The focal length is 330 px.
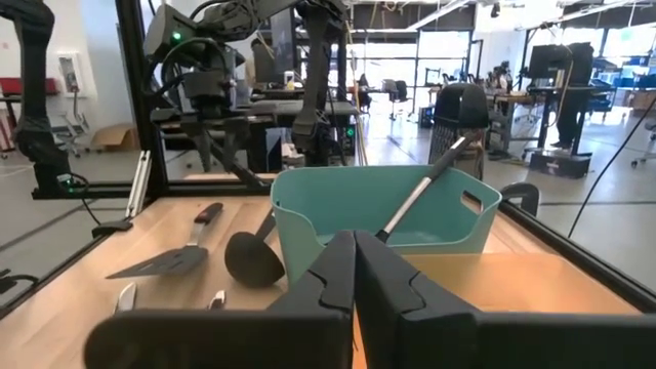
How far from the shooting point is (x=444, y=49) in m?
4.876

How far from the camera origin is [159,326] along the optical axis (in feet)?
0.114

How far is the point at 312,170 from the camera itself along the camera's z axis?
52.2cm

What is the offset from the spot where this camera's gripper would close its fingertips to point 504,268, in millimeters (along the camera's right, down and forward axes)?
(192, 74, 262)

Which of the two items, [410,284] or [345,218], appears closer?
[410,284]

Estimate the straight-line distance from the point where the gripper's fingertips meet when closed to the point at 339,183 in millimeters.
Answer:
424

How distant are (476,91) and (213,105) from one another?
0.430 meters

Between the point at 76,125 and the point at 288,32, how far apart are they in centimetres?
417.2

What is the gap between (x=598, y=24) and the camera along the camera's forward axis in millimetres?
4500

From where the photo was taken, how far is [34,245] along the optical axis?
2.281 meters

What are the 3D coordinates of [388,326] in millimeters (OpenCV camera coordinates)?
(13, 28, 65)

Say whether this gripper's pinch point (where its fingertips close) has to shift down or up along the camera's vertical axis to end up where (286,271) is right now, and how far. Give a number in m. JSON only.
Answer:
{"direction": "down", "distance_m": 0.087}

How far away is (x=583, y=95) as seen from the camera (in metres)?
3.541

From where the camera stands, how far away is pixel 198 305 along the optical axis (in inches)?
15.46

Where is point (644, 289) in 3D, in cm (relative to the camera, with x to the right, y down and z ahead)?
(37.4, 12.1, 38.5)

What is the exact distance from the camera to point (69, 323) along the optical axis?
365 millimetres

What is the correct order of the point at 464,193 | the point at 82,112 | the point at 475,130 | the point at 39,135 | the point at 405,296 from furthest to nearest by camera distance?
the point at 82,112 → the point at 39,135 → the point at 475,130 → the point at 464,193 → the point at 405,296

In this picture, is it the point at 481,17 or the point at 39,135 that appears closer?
the point at 39,135

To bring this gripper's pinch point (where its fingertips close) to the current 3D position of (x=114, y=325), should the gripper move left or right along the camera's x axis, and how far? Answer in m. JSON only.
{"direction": "left", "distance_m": 0.033}

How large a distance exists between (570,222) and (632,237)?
0.364 metres

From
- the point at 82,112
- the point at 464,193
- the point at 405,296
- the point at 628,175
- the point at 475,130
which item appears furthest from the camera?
the point at 82,112

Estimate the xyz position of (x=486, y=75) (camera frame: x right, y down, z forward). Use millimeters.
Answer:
(2365, -1625, 4832)

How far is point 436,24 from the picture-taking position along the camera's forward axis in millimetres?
4851

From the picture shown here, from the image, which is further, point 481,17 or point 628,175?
point 481,17

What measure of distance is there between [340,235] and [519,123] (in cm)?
521.6

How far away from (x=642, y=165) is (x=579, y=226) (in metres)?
2.428

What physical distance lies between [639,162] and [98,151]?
263.14 inches
